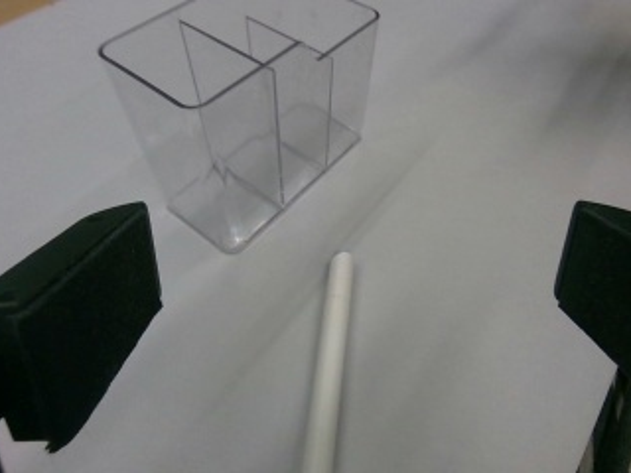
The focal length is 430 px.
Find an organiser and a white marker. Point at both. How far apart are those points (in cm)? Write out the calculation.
Organiser: at (265, 123), depth ~ 19.2 cm
White marker: at (322, 422), depth ~ 17.9 cm
Offset in the image plane ~ 13.2 cm
Depth offset = 19.2 - 17.9 = 1.3 cm
Total distance = sqrt(offset in the image plane**2 + depth offset**2) = sqrt(13.2**2 + 1.3**2) = 13.3 cm
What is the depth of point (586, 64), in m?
0.350
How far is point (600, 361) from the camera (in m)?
0.206
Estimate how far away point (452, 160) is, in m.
0.282
